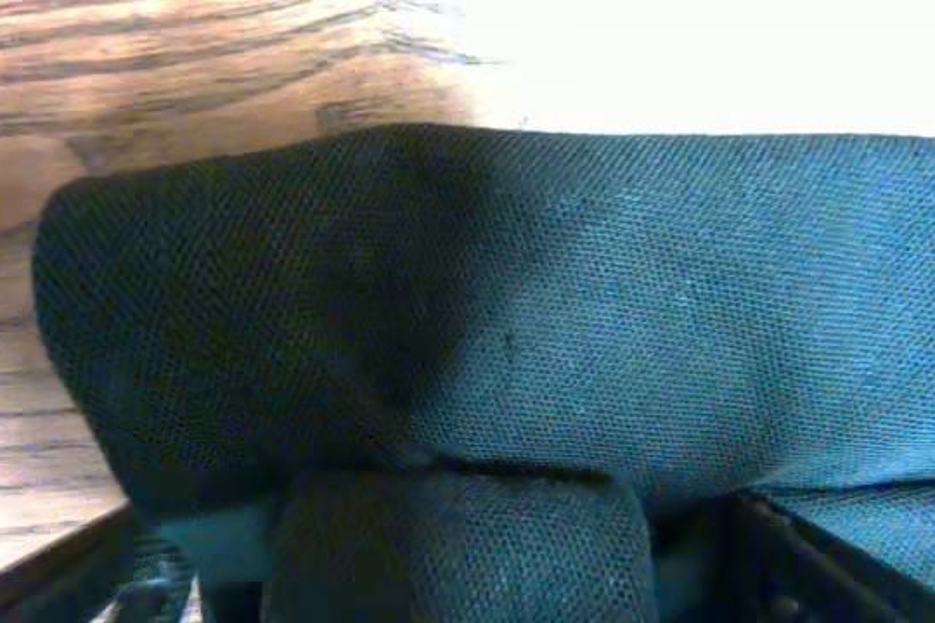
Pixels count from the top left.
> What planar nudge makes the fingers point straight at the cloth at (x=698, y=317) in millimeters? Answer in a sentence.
The alignment correction needed for the cloth at (x=698, y=317) in the tool frame is 31 millimeters right and 40 millimeters up.
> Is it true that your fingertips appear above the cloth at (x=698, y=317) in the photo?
No.
